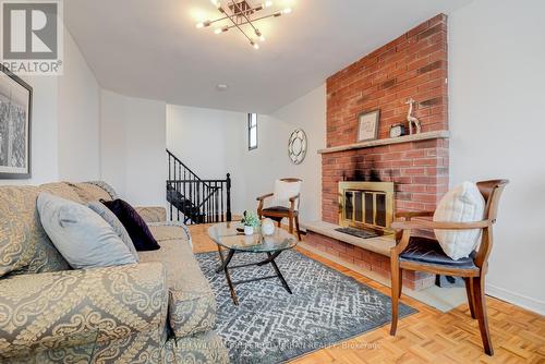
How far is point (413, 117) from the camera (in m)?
2.477
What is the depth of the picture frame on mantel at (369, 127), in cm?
301.2
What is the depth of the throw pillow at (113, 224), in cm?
139.4
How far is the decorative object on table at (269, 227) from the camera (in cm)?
224.6
